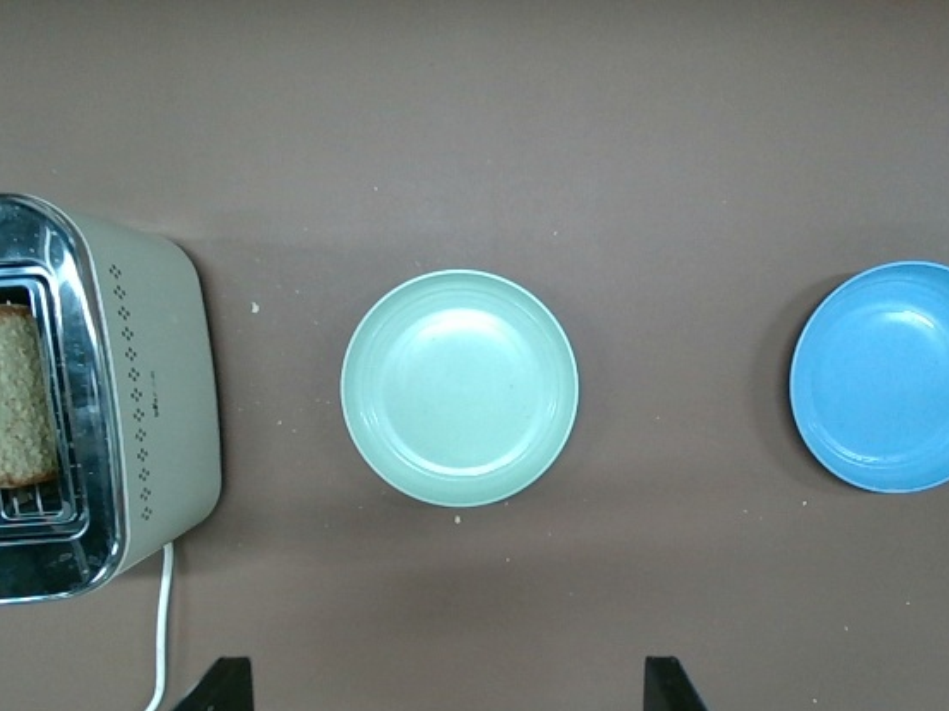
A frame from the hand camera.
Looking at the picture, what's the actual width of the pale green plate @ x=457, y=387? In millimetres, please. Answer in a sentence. The pale green plate @ x=457, y=387 is roughly 199 mm across.
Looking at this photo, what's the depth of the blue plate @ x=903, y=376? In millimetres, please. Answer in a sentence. Relative to the camera, the blue plate @ x=903, y=376 sits at a depth of 571 mm.
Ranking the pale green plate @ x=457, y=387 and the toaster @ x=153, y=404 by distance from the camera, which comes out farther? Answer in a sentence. Comparing the pale green plate @ x=457, y=387 with the toaster @ x=153, y=404, the object at greater depth is the pale green plate.
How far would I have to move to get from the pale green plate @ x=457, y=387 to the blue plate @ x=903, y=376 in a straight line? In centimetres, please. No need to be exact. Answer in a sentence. The estimated distance from the blue plate @ x=903, y=376 to the pale green plate @ x=457, y=387 is 39 cm.
